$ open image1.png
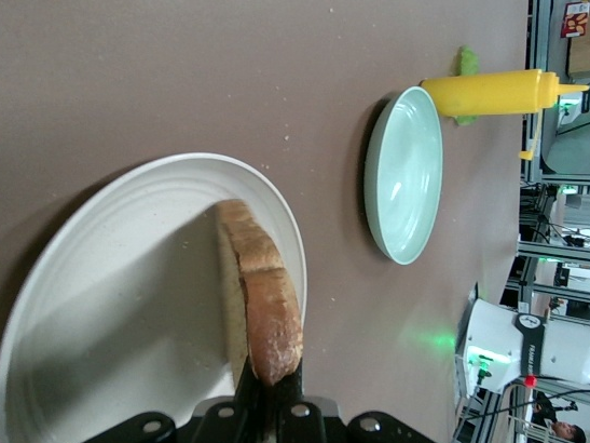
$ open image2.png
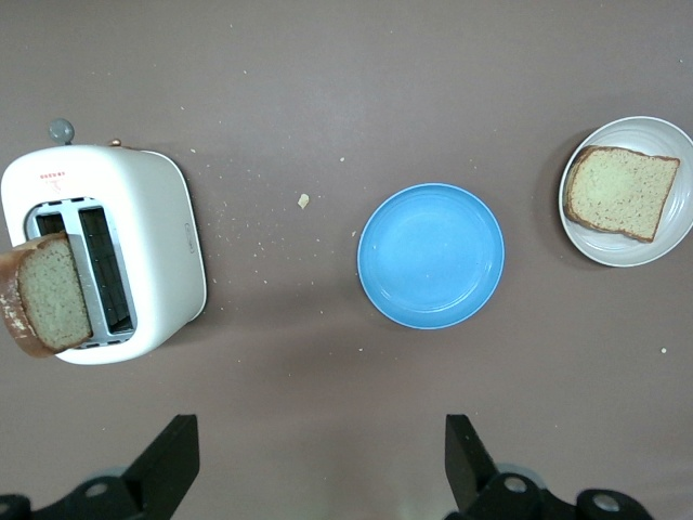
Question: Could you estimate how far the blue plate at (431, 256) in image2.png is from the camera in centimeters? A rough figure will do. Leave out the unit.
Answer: 58

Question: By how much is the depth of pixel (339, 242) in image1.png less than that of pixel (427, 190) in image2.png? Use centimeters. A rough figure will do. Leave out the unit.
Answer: 15

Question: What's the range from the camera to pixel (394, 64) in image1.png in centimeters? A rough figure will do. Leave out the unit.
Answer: 47

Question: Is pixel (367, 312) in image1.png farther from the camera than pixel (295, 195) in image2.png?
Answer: No.

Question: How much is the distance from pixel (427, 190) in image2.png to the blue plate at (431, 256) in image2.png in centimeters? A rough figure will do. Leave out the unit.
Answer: 9

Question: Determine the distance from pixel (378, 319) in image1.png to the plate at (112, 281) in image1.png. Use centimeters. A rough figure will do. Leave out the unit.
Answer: 37

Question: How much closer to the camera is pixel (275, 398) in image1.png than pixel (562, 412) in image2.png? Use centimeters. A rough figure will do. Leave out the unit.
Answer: 50

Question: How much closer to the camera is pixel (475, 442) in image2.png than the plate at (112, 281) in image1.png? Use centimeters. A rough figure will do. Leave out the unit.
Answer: 8

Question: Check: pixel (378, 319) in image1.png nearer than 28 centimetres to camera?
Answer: No.

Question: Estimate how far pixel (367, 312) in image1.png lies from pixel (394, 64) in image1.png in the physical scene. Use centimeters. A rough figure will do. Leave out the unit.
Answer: 28

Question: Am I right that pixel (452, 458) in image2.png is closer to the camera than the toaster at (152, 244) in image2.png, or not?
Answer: Yes.

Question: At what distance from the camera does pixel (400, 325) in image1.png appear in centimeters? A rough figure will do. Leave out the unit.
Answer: 58

